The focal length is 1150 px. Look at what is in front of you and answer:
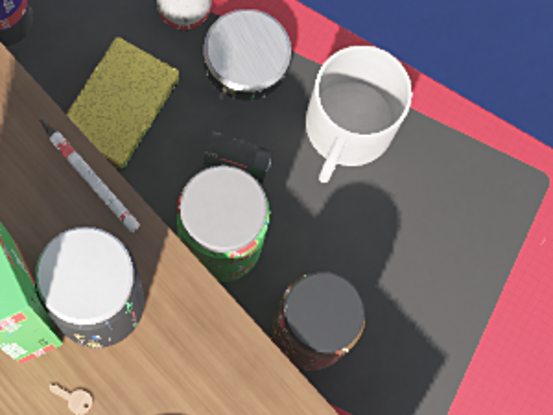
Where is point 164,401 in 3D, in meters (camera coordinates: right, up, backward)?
(-0.089, -0.154, -0.915)

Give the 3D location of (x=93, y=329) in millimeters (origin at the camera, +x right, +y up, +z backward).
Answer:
(-130, -87, -817)

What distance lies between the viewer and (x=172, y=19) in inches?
44.60

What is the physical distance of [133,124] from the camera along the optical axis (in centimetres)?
110.6

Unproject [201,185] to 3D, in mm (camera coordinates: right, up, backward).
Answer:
(-63, 19, -972)

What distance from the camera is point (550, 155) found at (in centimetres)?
115.3

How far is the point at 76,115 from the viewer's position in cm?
110.4

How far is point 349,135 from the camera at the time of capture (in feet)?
3.438

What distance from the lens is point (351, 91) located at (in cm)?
115.0

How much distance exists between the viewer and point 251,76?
1.114m

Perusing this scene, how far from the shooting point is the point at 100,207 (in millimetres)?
950

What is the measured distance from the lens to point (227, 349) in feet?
3.047
